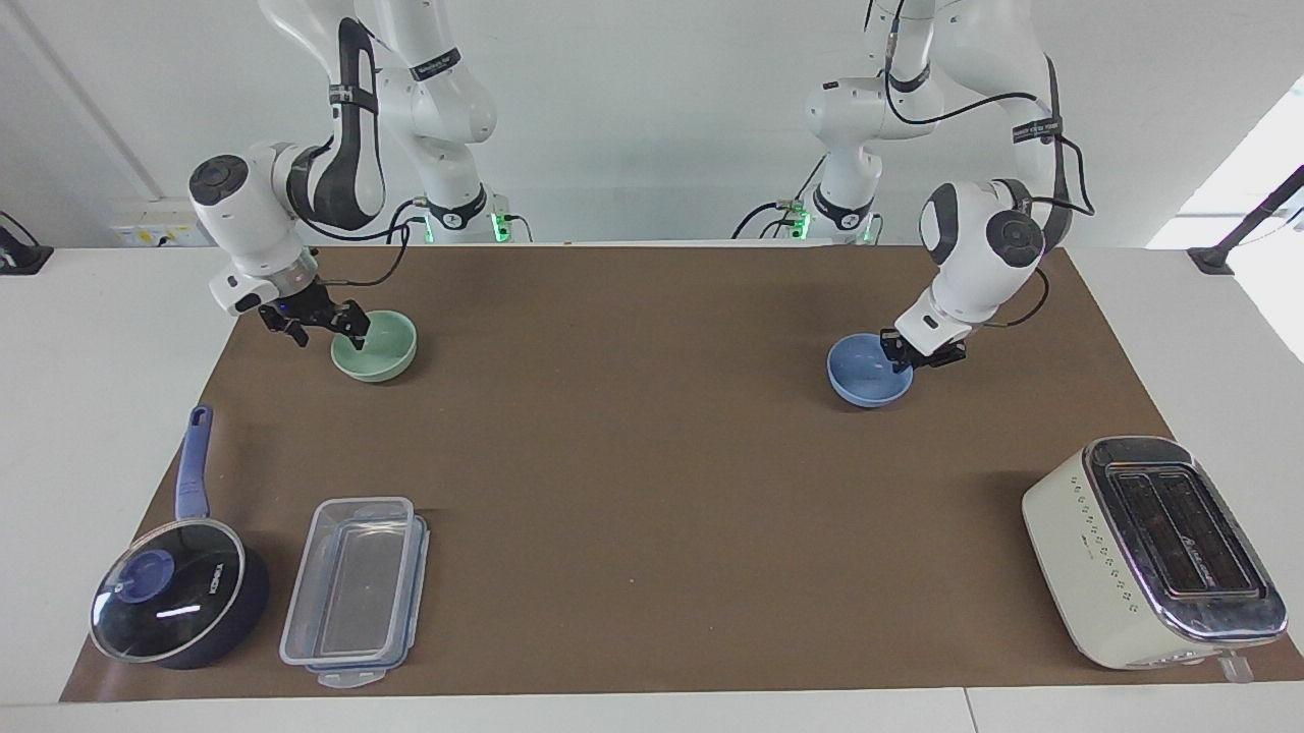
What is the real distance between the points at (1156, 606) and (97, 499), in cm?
139.3
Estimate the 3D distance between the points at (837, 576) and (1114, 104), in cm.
168.3
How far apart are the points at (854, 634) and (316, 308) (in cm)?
87.5
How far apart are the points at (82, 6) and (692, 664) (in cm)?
190.4
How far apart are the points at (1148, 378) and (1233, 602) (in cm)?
51.6
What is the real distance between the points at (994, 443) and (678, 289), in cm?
59.5
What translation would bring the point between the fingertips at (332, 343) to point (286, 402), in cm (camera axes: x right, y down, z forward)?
-7.5, 9.6, 0.1
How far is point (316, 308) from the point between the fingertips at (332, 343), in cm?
12.9
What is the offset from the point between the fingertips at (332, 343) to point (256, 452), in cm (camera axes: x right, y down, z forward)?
-9.1, 17.0, -5.2
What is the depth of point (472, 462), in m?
0.966
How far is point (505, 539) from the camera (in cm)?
89.9
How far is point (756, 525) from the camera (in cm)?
91.8
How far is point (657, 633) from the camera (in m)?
0.827
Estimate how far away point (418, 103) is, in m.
1.080
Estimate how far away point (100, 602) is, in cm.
76.5
